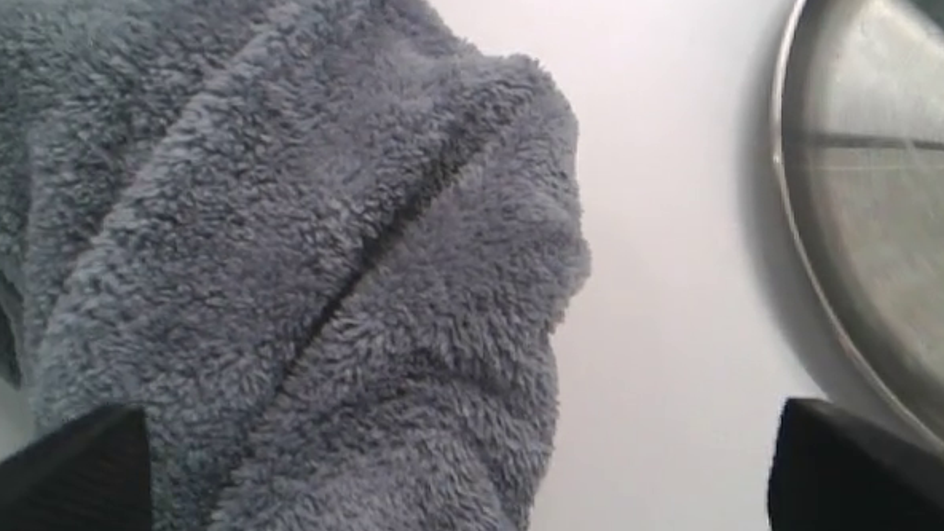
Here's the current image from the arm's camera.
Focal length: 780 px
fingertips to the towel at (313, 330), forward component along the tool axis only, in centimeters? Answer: about 5.0 cm
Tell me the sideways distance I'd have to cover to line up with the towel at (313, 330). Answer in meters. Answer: left by 0.032 m
